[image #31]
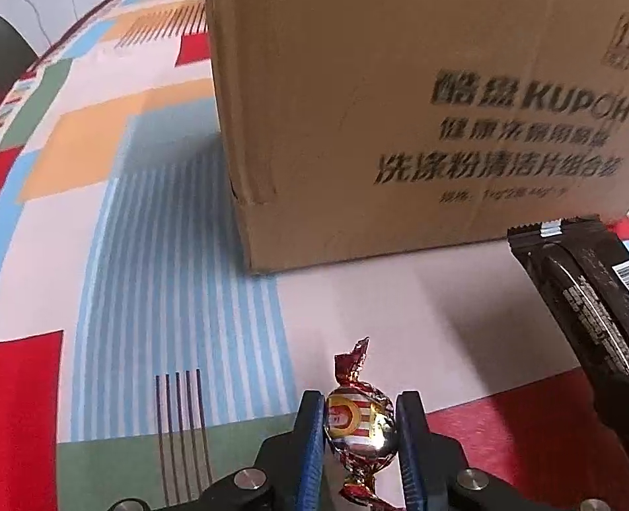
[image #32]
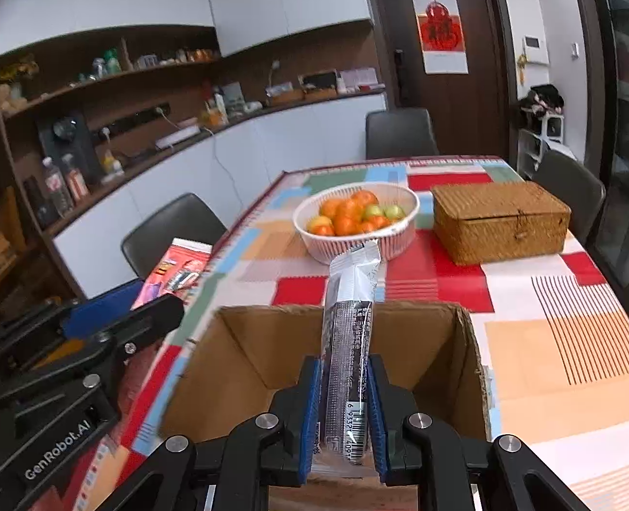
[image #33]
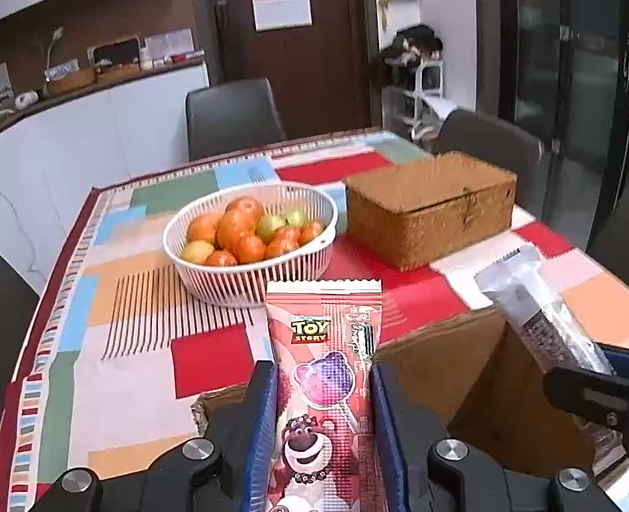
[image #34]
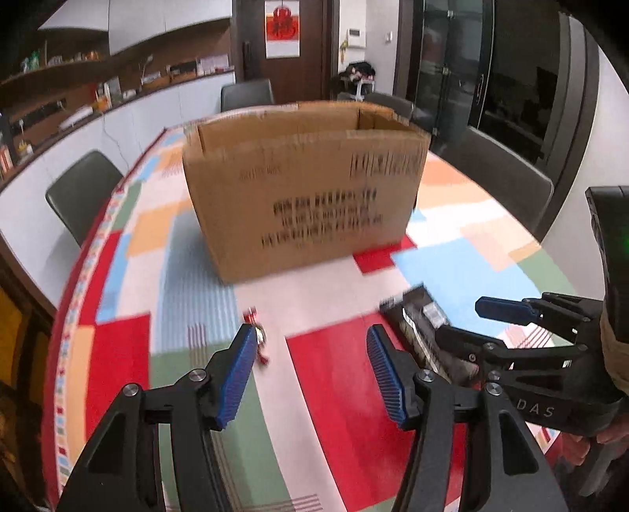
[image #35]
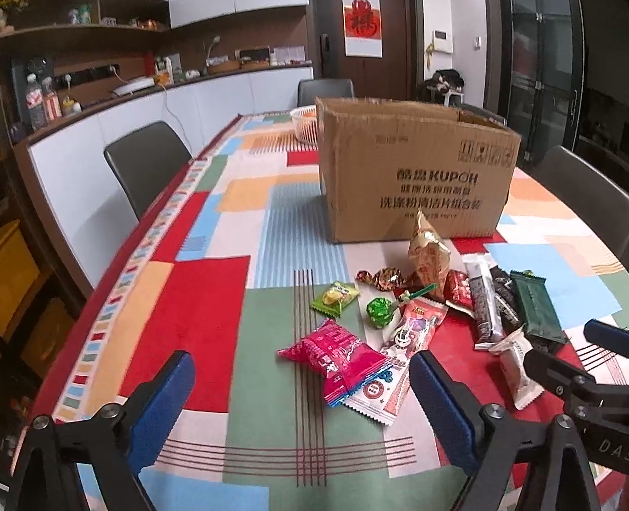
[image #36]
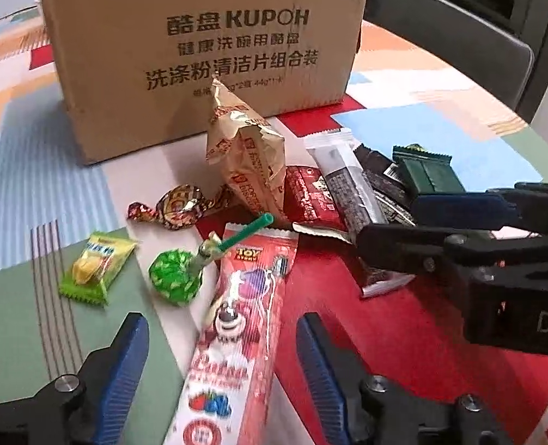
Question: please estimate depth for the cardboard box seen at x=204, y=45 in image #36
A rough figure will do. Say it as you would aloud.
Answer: Seven inches

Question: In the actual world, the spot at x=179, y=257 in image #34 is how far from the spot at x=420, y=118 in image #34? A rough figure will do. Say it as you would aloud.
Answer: Eighty inches

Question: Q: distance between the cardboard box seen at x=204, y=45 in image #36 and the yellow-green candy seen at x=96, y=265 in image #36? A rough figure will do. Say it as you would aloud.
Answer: Six inches

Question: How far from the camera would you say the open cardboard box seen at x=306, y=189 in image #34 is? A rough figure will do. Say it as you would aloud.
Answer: Eight inches

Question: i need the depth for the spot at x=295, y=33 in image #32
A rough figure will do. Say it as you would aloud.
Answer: Sixty inches

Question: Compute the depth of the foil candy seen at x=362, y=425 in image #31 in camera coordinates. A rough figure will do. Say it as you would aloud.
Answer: Four inches

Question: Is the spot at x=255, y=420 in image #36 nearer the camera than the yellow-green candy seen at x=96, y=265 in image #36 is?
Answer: Yep

